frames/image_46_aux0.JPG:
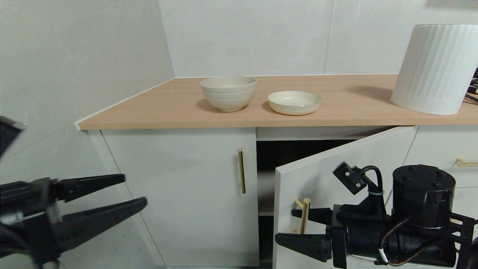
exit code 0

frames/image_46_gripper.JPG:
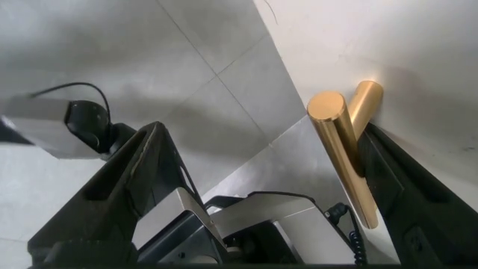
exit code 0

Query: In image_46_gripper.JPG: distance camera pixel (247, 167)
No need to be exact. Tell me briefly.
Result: Pixel (247, 167) lies at roughly 119 cm from the camera.
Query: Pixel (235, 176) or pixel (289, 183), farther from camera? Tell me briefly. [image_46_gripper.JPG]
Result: Out of pixel (235, 176) and pixel (289, 183), the one further from the camera is pixel (235, 176).
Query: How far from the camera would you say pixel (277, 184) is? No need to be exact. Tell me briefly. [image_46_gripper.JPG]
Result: Pixel (277, 184) sits 106 cm from the camera.
